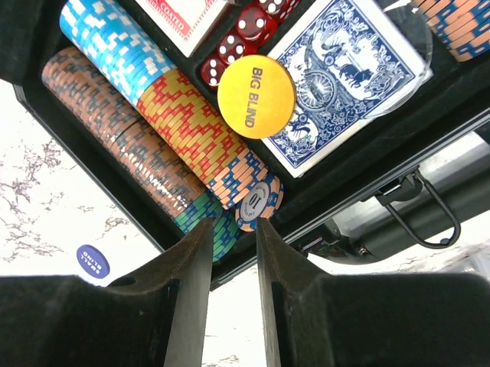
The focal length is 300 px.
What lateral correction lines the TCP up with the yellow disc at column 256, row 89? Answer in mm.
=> 12 mm right
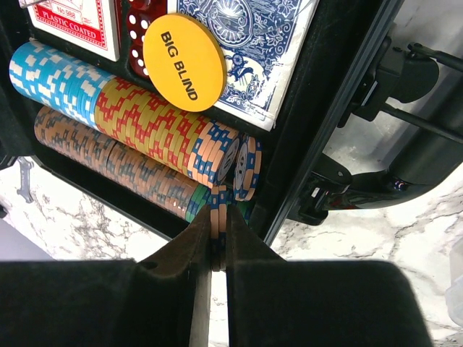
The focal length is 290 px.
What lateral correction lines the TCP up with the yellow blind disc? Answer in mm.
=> 18 mm left
